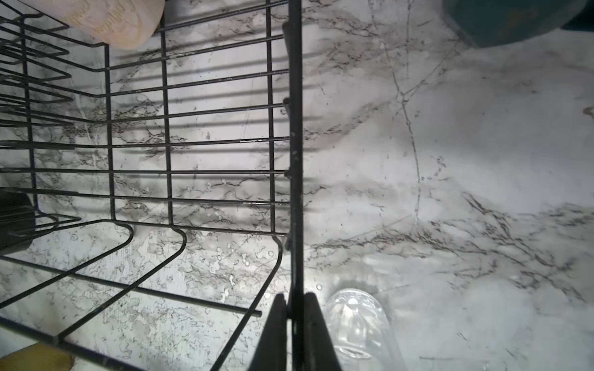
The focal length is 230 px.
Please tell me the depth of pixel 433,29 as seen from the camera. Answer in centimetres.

roughly 16.8 cm

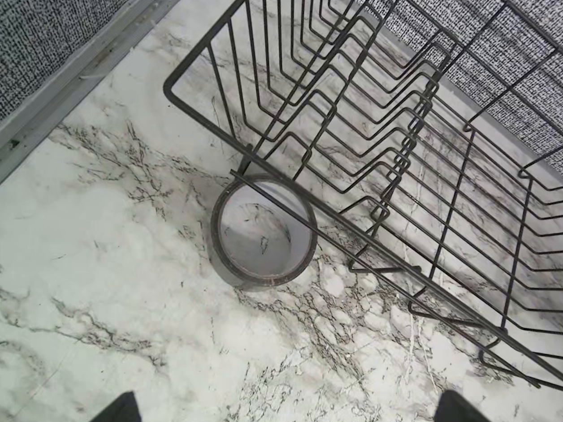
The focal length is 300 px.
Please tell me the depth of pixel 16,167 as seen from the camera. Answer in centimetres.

roughly 25.5 cm

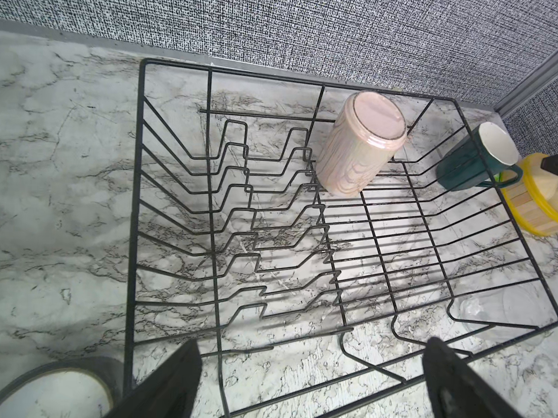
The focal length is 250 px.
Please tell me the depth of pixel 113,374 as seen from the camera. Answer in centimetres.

roughly 23.3 cm

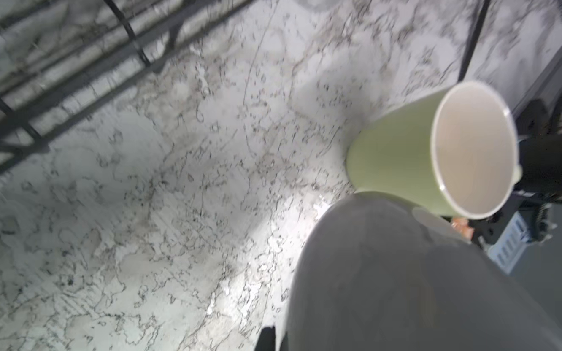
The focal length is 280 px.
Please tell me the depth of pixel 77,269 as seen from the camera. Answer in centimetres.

roughly 17.6 cm

